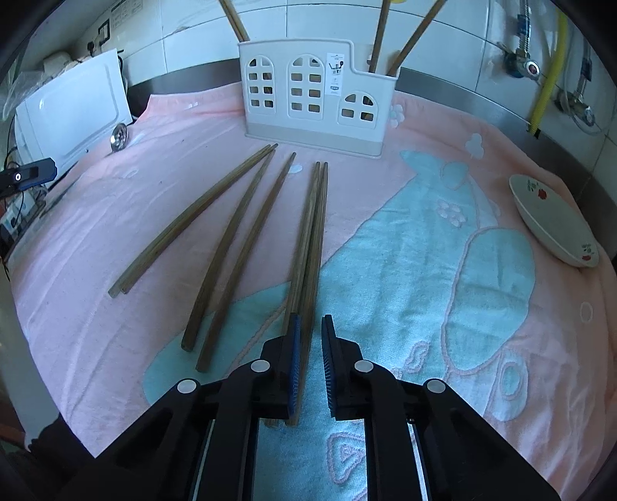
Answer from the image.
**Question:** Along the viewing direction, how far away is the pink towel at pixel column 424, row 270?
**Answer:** 0.161 m.

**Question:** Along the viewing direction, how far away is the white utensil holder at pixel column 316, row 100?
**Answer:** 0.225 m.

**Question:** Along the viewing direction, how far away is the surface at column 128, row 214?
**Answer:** 0.196 m.

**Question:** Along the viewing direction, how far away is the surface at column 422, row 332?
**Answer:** 0.131 m.

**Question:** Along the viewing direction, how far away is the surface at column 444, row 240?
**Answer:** 0.181 m.

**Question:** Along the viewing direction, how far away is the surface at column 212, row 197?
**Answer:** 0.206 m.

